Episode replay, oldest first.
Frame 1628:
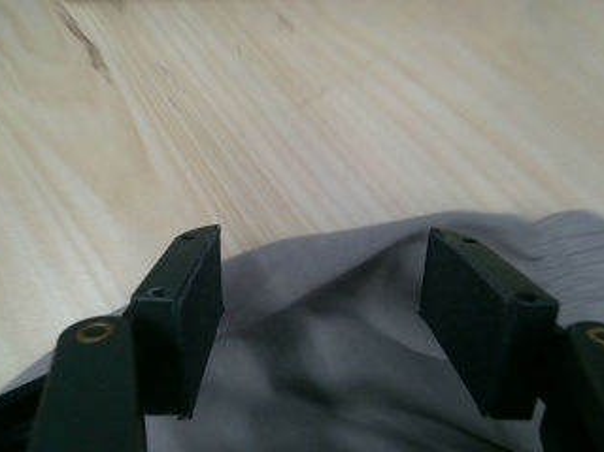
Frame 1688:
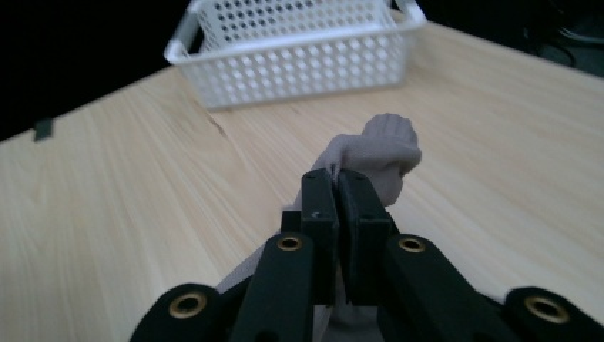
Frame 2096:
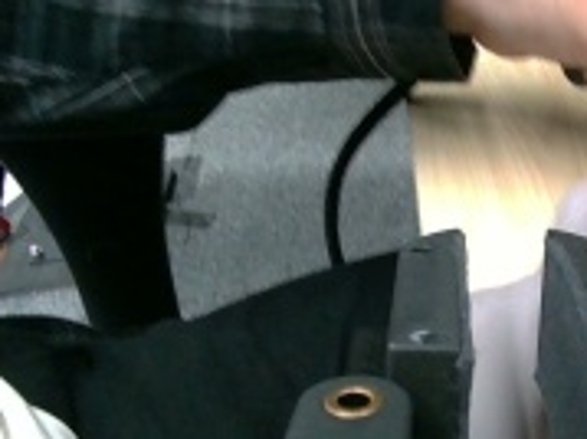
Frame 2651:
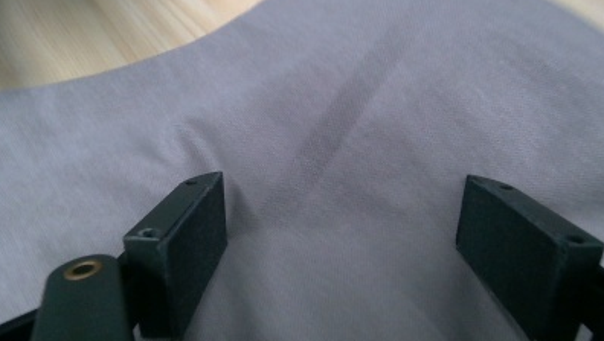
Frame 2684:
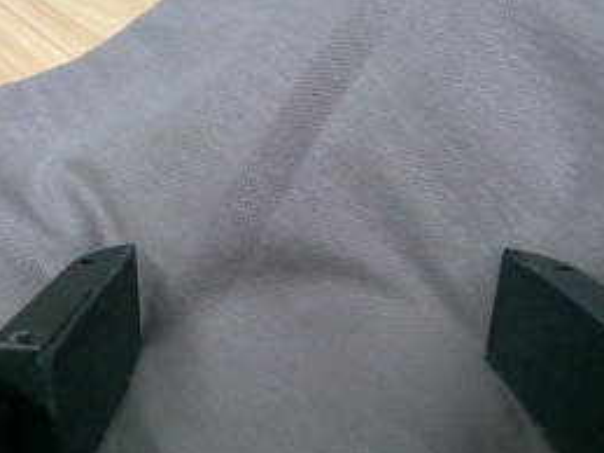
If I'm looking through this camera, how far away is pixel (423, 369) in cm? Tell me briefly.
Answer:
About 9.0 centimeters from the camera.
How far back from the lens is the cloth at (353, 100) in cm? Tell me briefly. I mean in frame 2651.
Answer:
Roughly 14.0 centimeters.
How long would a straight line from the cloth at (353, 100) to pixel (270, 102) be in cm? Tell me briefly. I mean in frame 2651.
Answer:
3.5 centimeters or so.
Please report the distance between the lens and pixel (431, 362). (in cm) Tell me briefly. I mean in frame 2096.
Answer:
7.4 centimeters.
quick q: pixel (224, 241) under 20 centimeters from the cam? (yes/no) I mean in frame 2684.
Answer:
yes
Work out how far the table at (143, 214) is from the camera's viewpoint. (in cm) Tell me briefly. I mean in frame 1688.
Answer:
It's roughly 28.5 centimeters from the lens.
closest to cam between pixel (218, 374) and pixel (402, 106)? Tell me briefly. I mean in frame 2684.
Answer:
I'd say pixel (218, 374).
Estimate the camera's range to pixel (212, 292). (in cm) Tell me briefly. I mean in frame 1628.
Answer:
Around 9.2 centimeters.
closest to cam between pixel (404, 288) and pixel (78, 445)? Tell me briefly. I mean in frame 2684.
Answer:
It's pixel (78, 445).
